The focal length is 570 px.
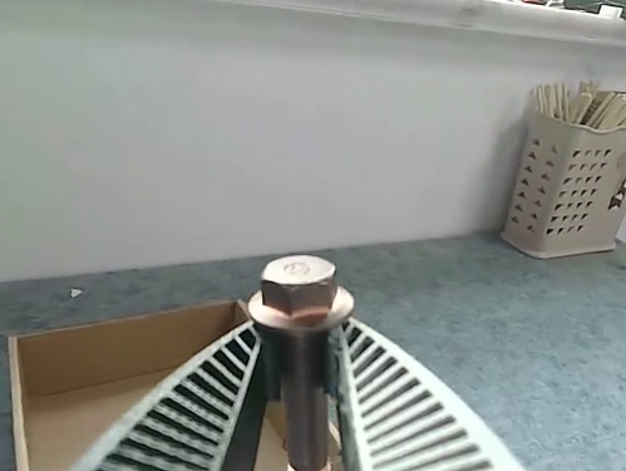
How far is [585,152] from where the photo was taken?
64.2 centimetres

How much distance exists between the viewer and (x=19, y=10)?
404 mm

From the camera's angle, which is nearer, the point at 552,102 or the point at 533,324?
the point at 533,324

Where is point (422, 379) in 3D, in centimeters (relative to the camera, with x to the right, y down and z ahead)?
(2.0, 2.7, 10.5)

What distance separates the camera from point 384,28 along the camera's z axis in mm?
539

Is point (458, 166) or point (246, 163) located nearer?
point (246, 163)

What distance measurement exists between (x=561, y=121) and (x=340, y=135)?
0.850 feet

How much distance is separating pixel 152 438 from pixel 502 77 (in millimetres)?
620

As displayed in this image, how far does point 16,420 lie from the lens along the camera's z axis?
28.3 cm

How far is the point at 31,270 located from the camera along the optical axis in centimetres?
48.9

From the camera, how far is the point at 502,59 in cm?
61.8

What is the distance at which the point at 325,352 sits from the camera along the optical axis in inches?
4.70

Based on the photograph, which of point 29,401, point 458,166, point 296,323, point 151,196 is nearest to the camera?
point 296,323

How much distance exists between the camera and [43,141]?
1.475ft

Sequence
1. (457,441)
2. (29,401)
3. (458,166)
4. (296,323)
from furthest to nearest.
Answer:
(458,166), (29,401), (296,323), (457,441)

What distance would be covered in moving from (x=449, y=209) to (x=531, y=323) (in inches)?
7.37

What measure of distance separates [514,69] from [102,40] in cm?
43.3

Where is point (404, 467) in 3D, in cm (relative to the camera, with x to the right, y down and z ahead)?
(1.4, 3.5, 8.6)

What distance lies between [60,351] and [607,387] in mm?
418

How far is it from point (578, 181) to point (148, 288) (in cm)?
49.1

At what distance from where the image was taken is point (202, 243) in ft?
1.815

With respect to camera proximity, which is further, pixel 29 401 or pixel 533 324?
pixel 533 324

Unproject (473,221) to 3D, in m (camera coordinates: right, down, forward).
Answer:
(0.201, -0.017, 0.710)
